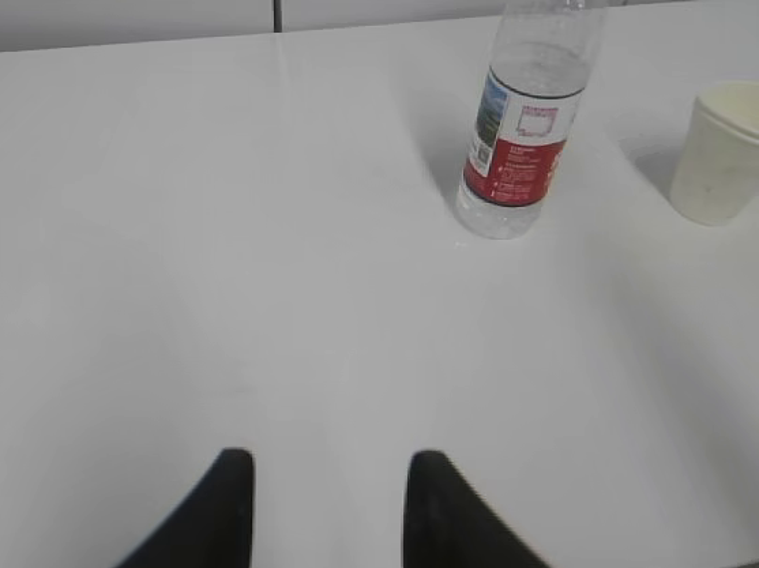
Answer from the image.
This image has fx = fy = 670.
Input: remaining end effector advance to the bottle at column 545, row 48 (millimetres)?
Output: 314 millimetres
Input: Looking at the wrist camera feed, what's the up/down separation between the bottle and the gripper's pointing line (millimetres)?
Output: 71 millimetres up
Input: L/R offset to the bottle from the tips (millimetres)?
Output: 123 millimetres to the right
